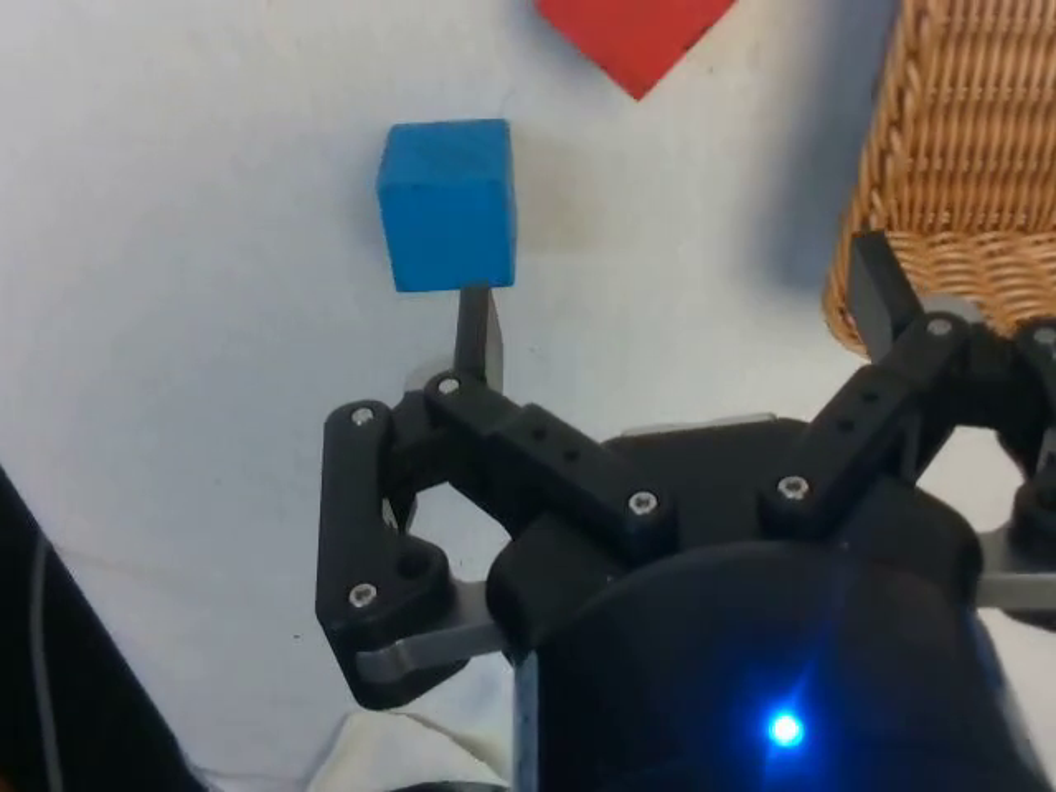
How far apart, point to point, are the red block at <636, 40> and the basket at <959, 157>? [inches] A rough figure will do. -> 6
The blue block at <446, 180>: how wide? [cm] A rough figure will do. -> 5
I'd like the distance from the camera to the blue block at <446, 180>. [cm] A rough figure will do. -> 38
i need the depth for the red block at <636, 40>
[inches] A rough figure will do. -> 13
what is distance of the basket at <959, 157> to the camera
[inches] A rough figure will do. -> 16
